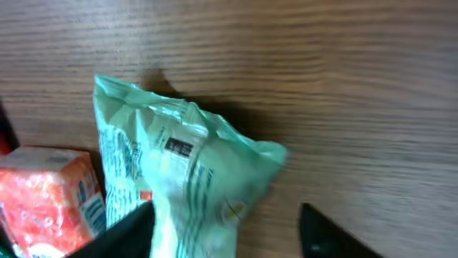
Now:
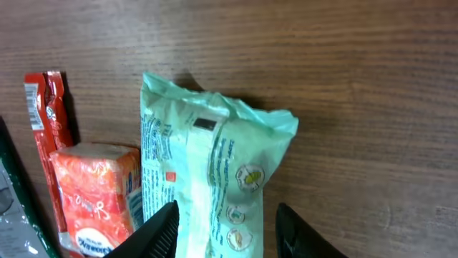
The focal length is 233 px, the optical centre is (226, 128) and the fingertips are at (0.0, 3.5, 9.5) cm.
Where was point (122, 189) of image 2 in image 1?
[72, 202]
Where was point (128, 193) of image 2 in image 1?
[82, 204]
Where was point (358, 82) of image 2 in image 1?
[333, 70]
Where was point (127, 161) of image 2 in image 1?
[75, 170]
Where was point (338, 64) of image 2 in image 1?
[310, 49]
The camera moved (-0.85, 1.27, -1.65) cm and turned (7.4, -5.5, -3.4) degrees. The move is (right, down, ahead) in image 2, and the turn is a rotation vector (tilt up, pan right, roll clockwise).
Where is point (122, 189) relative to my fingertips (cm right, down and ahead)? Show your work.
In image 1: (72, 202)
Lens distortion: small
Without the rotation = (72, 202) rotated by (-7.4, 5.5, 3.4) degrees = (91, 223)
Disparity in y = 223 - 189 = 34 px
Pixels from centre = 223 - 128 = 95 px
Depth = (focal length * move down - pixels from centre * move ahead) / disparity = (233 * 1.27 - 95 * (-1.65)) / 34 = (295.91 - (-156.75)) / 34 = 452.66 / 34 = 13.3 cm
Right of the camera = (x - centre x) * depth / focal length = (122 - 226) * 13.3 / 233 = -5.9 cm
Down from the camera = (y - centre y) * depth / focal length = (189 - 128) * 13.3 / 233 = 3.5 cm
Offset = (right, down, depth) - fingertips = (-5.9, 3.5, 13.3) - (0.0, 3.5, 9.5) = (-5.9, 0.0, 3.8) cm
Between the fingers? no
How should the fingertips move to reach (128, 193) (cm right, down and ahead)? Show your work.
In image 1: (82, 204)
Lens distortion: small
Without the rotation = (82, 204) rotated by (-7.4, 5.5, 3.4) degrees = (100, 225)
Disparity in y = 225 - 193 = 32 px
Pixels from centre = 225 - 128 = 97 px
Depth = (focal length * move down - pixels from centre * move ahead) / disparity = (233 * 1.27 - 97 * (-1.65)) / 32 = (295.91 - (-160.05)) / 32 = 455.96 / 32 = 14.2 cm
Right of the camera = (x - centre x) * depth / focal length = (128 - 226) * 14.2 / 233 = -6.0 cm
Down from the camera = (y - centre y) * depth / focal length = (193 - 128) * 14.2 / 233 = 4.0 cm
Offset = (right, down, depth) - fingertips = (-6.0, 4.0, 14.2) - (0.0, 3.5, 9.5) = (-6.0, 0.5, 4.7) cm
Between the fingers? no
